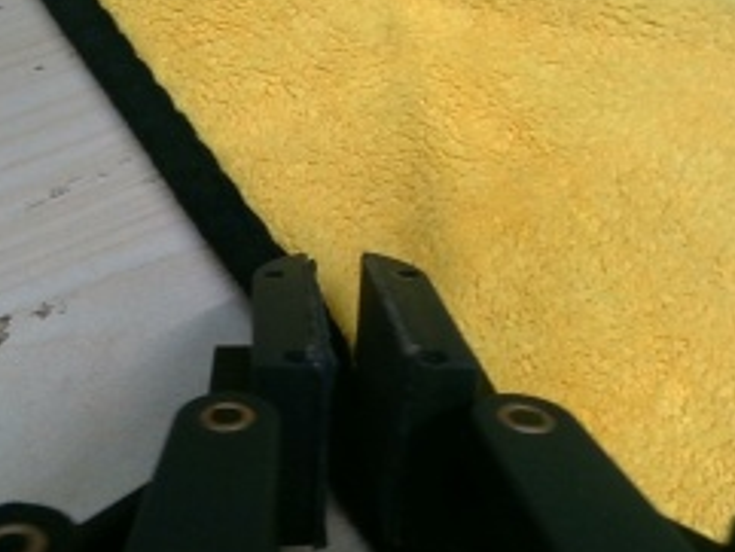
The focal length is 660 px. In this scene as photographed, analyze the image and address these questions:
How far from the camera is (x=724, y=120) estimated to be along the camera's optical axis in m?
0.156

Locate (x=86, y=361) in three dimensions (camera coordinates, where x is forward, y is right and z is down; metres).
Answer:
(0.107, -0.047, 0.014)

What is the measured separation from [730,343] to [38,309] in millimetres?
124

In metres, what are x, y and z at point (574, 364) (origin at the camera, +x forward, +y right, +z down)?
(0.122, 0.036, 0.015)

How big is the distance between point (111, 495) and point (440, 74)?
11.0 centimetres

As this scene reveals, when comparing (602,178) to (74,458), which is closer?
(74,458)

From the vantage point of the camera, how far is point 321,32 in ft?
0.496

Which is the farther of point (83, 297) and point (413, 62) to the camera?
point (413, 62)

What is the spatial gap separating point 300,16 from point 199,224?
0.198ft

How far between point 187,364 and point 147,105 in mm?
59

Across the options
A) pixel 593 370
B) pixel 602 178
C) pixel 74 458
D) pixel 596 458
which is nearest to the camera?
pixel 596 458

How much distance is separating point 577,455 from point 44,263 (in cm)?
9.3

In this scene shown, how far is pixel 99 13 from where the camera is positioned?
0.144m

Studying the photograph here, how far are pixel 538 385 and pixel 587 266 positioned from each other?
27 mm

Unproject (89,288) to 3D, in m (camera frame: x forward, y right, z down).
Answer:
(0.113, -0.050, 0.002)

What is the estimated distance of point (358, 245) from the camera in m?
0.127

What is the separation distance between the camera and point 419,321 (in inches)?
3.24

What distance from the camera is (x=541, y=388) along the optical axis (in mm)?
118

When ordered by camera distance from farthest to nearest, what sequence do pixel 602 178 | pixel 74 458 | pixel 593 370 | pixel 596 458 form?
pixel 602 178
pixel 593 370
pixel 74 458
pixel 596 458

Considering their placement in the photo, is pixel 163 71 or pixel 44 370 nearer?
pixel 44 370

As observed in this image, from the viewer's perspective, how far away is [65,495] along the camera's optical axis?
0.317 ft

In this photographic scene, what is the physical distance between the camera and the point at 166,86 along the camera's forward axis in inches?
5.39

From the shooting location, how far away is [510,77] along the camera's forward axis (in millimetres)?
153
